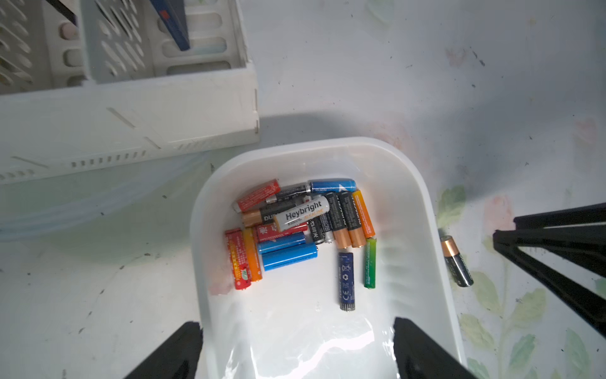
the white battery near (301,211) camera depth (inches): 7.0
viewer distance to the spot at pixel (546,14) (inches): 10.8
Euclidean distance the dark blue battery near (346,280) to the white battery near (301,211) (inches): 2.8
